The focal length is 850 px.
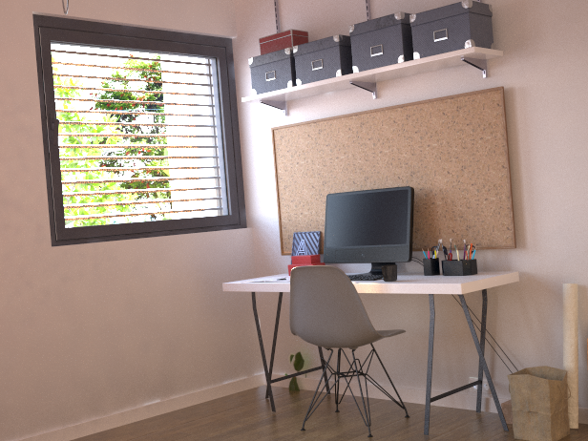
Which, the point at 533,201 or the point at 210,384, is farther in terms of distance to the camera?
the point at 210,384

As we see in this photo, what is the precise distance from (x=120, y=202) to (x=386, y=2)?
1.93 m

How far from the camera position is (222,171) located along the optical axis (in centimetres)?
563

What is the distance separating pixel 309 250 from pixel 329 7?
4.89ft

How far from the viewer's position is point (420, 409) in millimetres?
4767

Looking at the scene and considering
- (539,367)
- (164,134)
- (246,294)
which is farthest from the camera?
(246,294)

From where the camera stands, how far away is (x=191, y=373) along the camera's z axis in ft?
17.2

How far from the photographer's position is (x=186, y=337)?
205 inches

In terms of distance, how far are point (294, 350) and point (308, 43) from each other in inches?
77.6

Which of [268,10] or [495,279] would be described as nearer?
[495,279]

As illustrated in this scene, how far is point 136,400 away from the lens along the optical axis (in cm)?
490

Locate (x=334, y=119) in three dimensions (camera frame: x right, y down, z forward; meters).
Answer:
(0.24, -0.61, 5.13)

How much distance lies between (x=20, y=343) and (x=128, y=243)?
891 mm

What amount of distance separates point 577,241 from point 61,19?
3.00 meters

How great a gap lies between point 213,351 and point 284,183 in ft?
3.83

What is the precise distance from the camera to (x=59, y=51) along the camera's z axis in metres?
4.71

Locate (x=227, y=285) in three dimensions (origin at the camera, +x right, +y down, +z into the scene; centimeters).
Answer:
(-40, 39, 504)

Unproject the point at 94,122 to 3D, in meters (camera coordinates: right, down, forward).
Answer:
(-1.16, -0.57, 4.87)

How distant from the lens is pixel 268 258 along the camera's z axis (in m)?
5.62

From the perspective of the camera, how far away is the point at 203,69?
5.55 metres

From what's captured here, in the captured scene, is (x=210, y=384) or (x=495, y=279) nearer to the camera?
(x=495, y=279)

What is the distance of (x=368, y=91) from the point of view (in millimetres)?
4937

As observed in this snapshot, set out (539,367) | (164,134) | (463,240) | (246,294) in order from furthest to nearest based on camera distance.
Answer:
(246,294)
(164,134)
(463,240)
(539,367)
